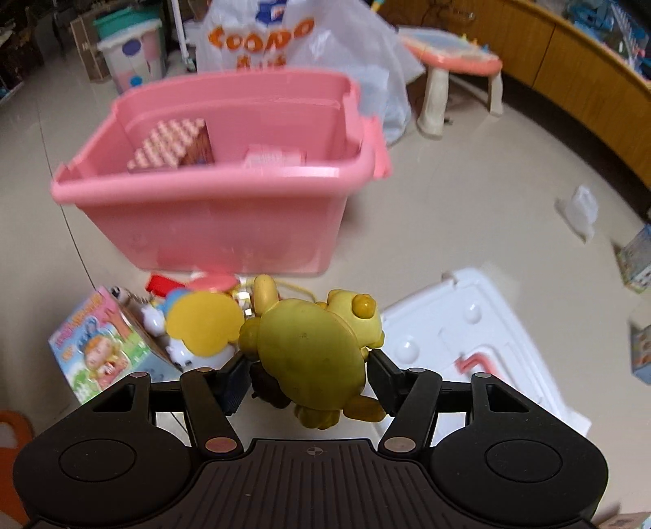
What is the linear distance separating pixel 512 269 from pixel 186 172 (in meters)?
0.380

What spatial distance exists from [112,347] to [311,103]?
0.305 m

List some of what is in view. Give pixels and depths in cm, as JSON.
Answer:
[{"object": "pink toy table", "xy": [452, 61], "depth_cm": 37.3}, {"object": "pink handle", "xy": [482, 361], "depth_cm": 22.4}, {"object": "pink bin", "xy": [212, 228], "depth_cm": 23.8}, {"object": "yellow plush toy", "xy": [313, 350], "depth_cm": 11.0}]

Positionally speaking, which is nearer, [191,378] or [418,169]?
[191,378]

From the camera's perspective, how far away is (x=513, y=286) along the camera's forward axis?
1.051 feet

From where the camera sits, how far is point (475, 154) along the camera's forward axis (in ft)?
1.496

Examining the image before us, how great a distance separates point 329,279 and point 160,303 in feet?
0.579

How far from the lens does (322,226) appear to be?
239 millimetres

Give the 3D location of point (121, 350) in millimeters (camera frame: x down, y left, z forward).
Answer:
(51, 148, 199)

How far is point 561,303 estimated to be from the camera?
0.310m

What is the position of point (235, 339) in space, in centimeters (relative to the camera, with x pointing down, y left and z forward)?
(4.7, 6.5, 25.1)

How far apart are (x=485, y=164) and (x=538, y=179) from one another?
0.438 ft

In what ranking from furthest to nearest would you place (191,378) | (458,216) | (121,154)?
(458,216) > (121,154) > (191,378)

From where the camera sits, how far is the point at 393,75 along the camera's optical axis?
366 millimetres

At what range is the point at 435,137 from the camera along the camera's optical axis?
0.469 m

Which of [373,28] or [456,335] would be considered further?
[373,28]

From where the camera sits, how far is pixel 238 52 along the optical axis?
0.361 meters

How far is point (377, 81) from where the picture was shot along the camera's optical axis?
1.221ft
